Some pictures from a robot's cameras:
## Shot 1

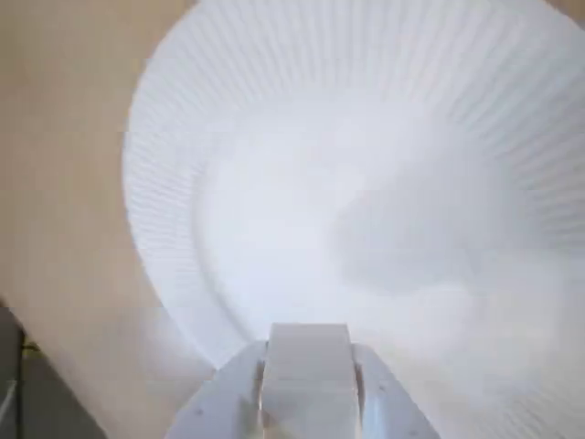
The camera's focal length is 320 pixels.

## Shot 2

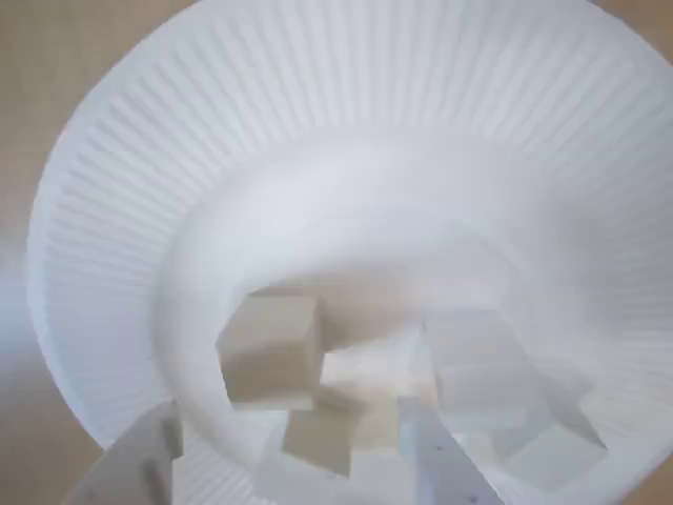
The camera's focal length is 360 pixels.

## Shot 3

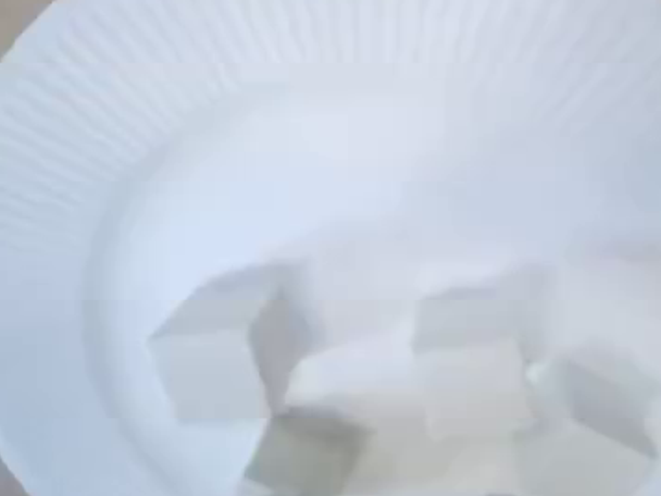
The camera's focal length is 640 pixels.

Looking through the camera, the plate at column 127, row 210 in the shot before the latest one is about 0.097 m away.
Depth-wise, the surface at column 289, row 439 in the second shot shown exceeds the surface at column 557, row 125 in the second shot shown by 0.021 m.
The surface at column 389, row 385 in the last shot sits 0.149 m from the camera.
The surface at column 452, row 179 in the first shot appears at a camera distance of 0.093 m.
